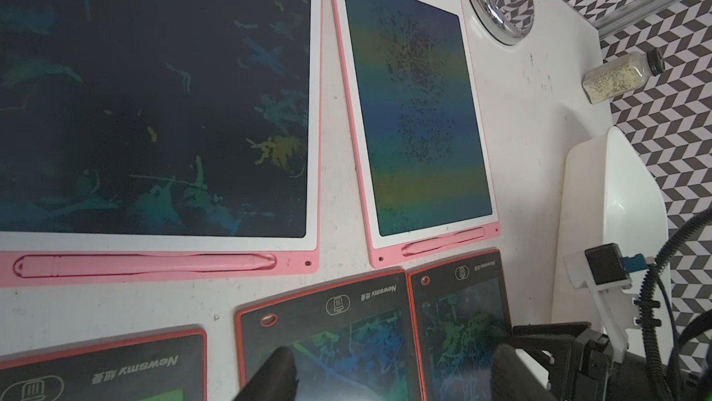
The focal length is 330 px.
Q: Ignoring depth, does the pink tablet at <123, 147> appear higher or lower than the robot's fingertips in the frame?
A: Higher
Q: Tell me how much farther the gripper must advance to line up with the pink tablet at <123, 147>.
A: ~0.121 m
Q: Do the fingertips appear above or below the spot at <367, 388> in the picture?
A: Above
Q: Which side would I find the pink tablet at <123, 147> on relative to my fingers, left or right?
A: Left
